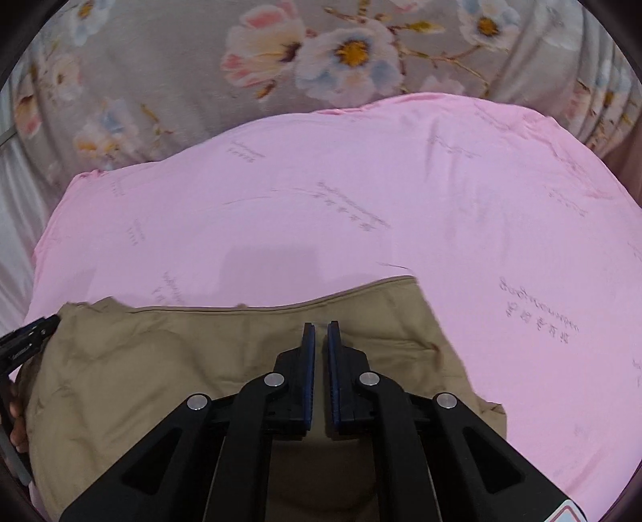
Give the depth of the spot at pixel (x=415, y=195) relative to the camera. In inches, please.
10.2 inches

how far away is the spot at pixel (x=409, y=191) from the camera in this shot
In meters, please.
0.263 meters

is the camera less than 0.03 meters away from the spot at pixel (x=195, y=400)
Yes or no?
no

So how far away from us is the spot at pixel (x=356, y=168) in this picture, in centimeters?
30.4 centimeters

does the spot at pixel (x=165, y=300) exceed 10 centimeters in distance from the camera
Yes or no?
yes

